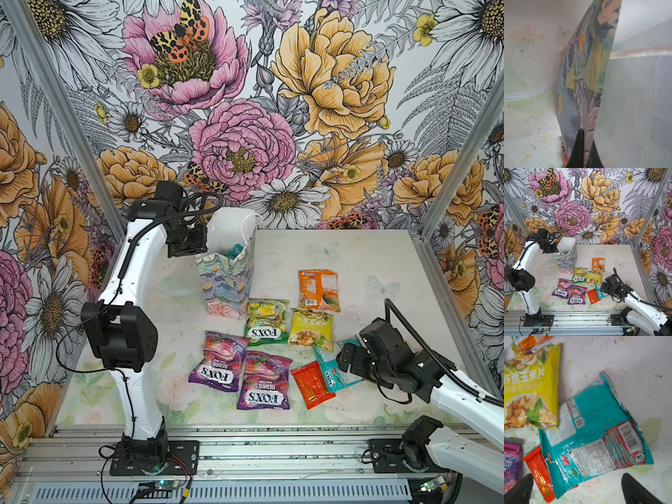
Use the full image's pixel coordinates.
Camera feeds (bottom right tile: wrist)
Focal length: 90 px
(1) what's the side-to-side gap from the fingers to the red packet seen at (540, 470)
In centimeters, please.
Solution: 7.5 to the left
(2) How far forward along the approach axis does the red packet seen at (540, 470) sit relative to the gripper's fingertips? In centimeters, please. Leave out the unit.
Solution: 6.5
